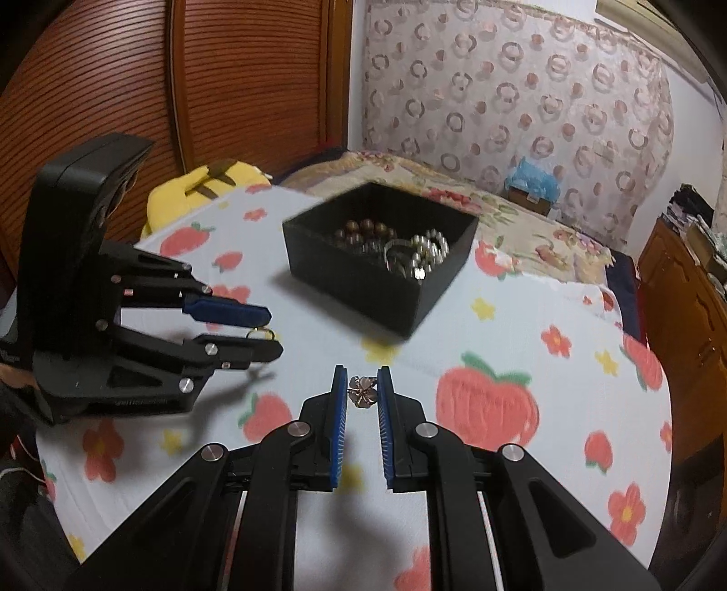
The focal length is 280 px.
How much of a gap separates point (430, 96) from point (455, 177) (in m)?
0.66

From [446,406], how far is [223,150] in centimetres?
104.2

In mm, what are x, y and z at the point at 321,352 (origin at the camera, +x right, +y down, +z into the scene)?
(-30, 33, 200)

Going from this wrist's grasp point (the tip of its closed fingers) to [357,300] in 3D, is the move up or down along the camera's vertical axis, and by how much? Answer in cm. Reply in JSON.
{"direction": "up", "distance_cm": 4.1}

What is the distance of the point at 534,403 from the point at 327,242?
0.19 metres

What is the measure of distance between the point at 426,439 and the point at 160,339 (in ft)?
0.41

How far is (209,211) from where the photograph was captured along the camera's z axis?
1.206 feet

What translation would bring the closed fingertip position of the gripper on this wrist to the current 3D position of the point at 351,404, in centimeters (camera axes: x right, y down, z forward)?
(-0.8, 2.6, 4.2)

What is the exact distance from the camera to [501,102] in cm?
132.3

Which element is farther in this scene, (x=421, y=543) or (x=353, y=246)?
(x=353, y=246)

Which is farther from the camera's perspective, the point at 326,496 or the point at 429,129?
the point at 429,129

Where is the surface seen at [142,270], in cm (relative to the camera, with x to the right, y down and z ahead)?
(-14.1, -2.3, 13.8)

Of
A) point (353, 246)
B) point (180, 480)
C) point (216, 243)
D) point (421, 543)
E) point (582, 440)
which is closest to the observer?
point (180, 480)

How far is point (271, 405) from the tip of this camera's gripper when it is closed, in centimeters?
7.6

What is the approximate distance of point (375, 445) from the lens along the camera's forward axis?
0.500 feet

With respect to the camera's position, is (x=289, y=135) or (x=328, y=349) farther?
(x=289, y=135)

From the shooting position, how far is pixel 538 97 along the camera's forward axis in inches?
45.14

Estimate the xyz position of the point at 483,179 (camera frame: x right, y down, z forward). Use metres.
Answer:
(0.889, -0.932, 1.761)

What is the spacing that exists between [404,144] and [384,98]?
0.42 metres

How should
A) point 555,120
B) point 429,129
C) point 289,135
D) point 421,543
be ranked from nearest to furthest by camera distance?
point 421,543
point 289,135
point 555,120
point 429,129

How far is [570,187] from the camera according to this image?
1.39 meters

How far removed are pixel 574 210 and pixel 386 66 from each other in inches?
68.07

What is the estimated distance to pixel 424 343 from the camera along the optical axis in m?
0.21

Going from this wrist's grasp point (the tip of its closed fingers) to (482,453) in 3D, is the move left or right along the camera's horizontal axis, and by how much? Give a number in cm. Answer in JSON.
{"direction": "right", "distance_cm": 3.3}

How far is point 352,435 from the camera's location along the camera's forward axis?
0.514ft

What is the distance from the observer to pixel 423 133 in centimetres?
178.4

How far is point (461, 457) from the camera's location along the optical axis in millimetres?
61
